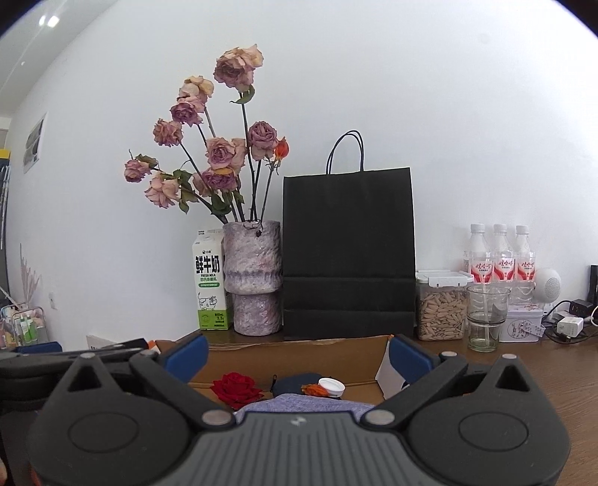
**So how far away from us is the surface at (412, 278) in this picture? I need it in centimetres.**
~46.8 centimetres

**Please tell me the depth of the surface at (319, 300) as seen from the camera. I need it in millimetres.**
~529 millimetres

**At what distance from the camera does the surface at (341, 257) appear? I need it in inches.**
~20.2 inches

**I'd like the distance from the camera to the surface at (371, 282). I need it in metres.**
~0.498 metres

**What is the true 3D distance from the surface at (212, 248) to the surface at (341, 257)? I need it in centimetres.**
~29.0 centimetres

